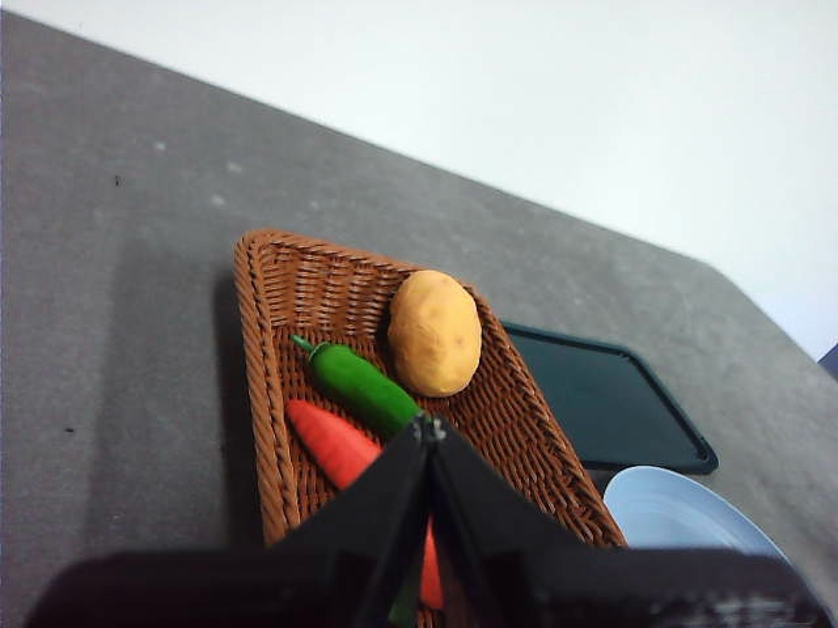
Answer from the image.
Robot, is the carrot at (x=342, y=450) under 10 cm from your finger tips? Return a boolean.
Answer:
false
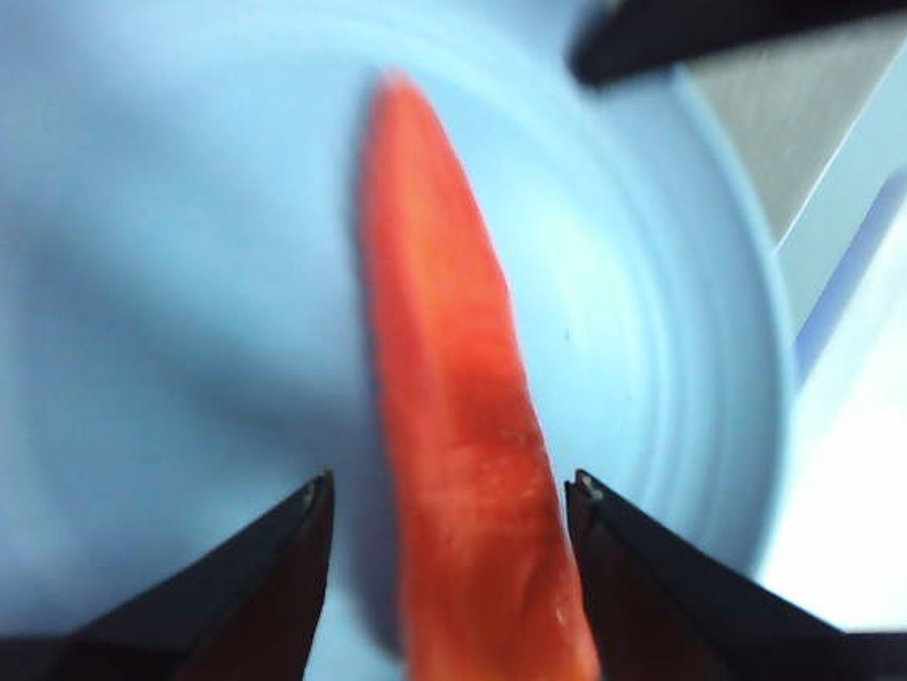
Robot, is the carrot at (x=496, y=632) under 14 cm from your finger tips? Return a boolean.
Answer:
true
